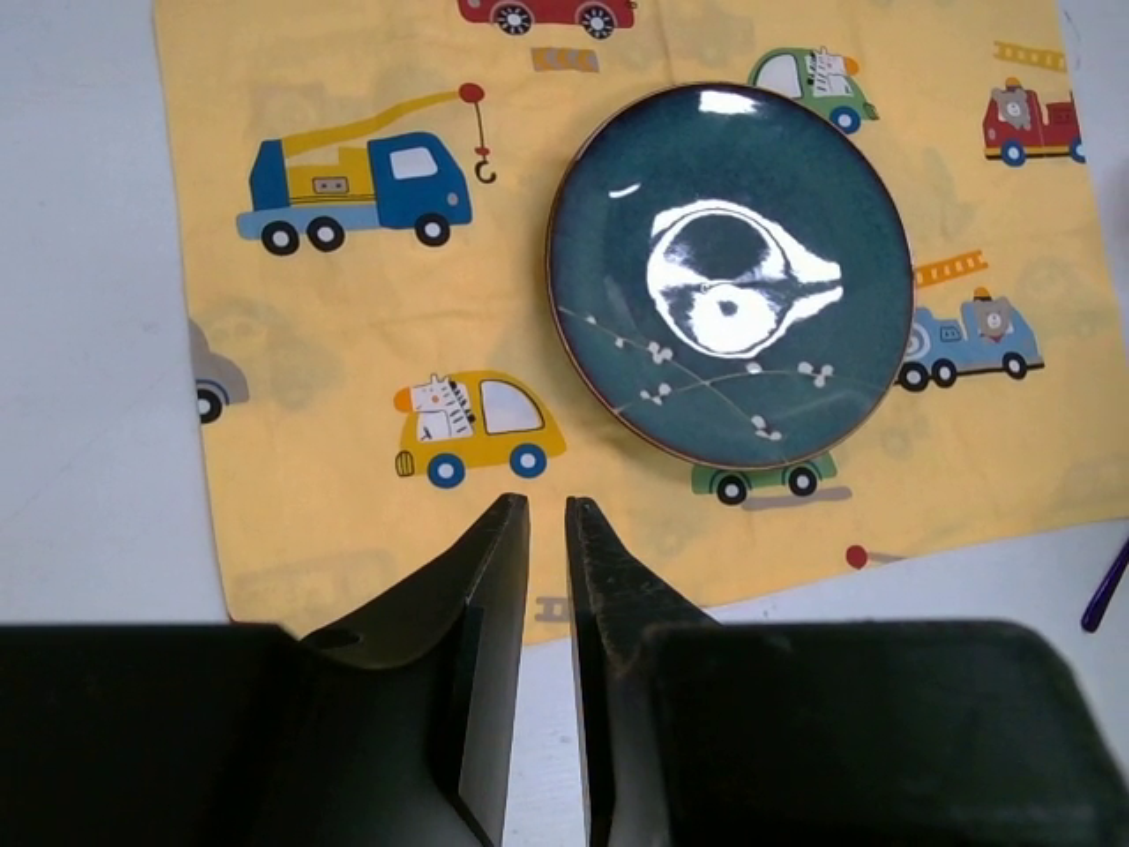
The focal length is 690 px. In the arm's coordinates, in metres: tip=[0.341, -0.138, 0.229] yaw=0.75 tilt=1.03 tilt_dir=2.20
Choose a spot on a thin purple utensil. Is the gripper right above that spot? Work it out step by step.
Thin purple utensil: at (1091, 618)
Where the gripper would land: (476, 518)
Error right in the picture ≈ 0.384 m
Error up in the picture ≈ -0.064 m
Picture right, in the arm's axes = (cos(yaw), sin(yaw)) = (cos(0.75), sin(0.75)) = (0.732, 0.682)
Picture up, in the arm's axes = (-sin(yaw), cos(yaw)) = (-0.682, 0.732)
Move = error right × picture right + error up × picture up = 0.384 × (0.732, 0.682) + (-0.064) × (-0.682, 0.732) = (0.325, 0.215) m
Target = tip + move = (0.341, -0.138) + (0.325, 0.215) = (0.666, 0.077) m
Length of the move = √(0.325² + 0.215²) = 0.390 m
Lined up (within 0.02 m)? 0.390 ≥ 0.02, so no
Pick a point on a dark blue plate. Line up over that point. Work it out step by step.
Dark blue plate: at (731, 274)
Where the gripper would land: (476, 518)
Error right in the picture ≈ 0.140 m
Error up in the picture ≈ 0.136 m
Picture right, in the arm's axes = (cos(yaw), sin(yaw)) = (cos(0.75), sin(0.75)) = (0.732, 0.682)
Picture up, in the arm's axes = (-sin(yaw), cos(yaw)) = (-0.682, 0.732)
Move = error right × picture right + error up × picture up = 0.140 × (0.732, 0.682) + 0.136 × (-0.682, 0.732) = (0.010, 0.195) m
Target = tip + move = (0.341, -0.138) + (0.010, 0.195) = (0.351, 0.057) m
Length of the move = √(0.010² + 0.195²) = 0.195 m
Already lined up (within 0.02 m)? 0.195 ≥ 0.02, so no
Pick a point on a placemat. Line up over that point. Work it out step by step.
Placemat: at (374, 150)
Where the gripper would land: (476, 518)
Error right in the picture ≈ -0.056 m
Error up in the picture ≈ 0.190 m
Picture right, in the arm's axes = (cos(yaw), sin(yaw)) = (cos(0.75), sin(0.75)) = (0.732, 0.682)
Picture up, in the arm's axes = (-sin(yaw), cos(yaw)) = (-0.682, 0.732)
Move = error right × picture right + error up × picture up = -0.056 × (0.732, 0.682) + 0.190 × (-0.682, 0.732) = (-0.171, 0.101) m
Target = tip + move = (0.341, -0.138) + (-0.171, 0.101) = (0.170, -0.037) m
Length of the move = √((-0.171)² + 0.101²) = 0.199 m
Already lined up (within 0.02 m)? 0.199 ≥ 0.02, so no
